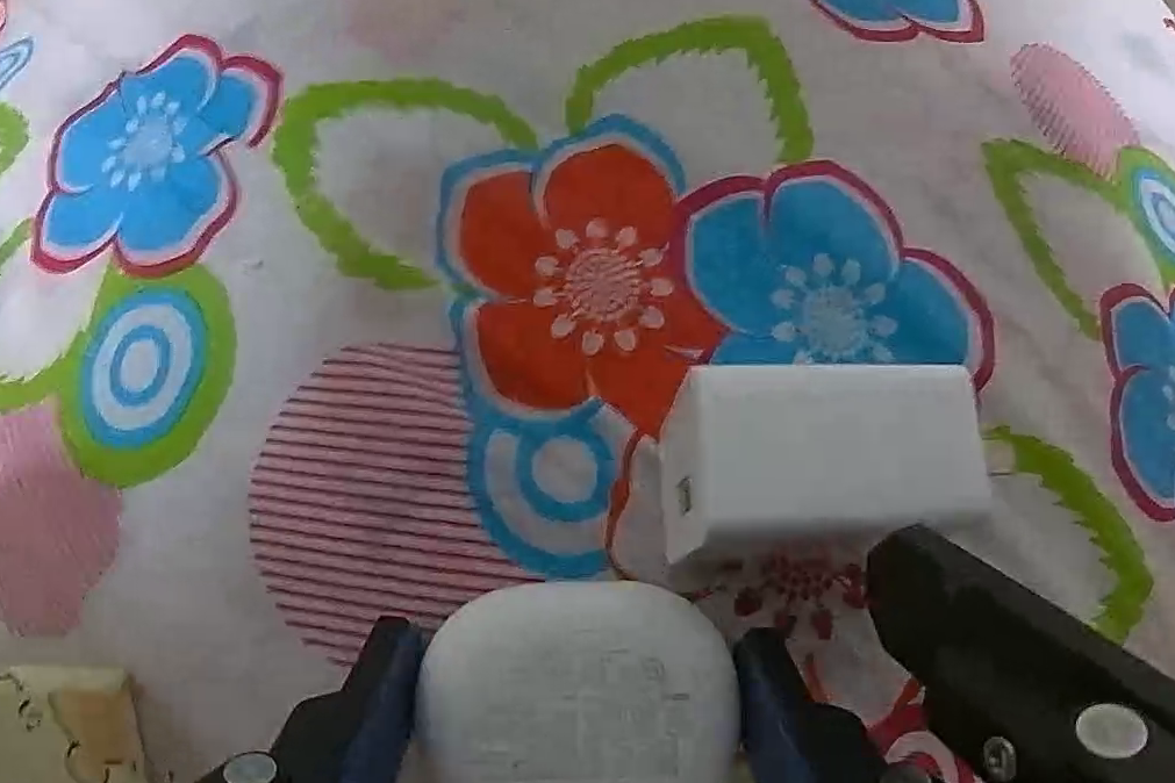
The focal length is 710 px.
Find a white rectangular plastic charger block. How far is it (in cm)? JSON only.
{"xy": [824, 455], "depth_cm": 9.5}
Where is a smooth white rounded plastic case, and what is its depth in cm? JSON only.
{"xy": [579, 716], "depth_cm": 9.9}
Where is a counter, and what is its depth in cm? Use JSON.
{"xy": [378, 27], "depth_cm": 16.0}
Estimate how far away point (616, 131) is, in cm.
15.1
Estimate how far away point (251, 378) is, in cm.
13.5
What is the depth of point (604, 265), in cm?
14.2
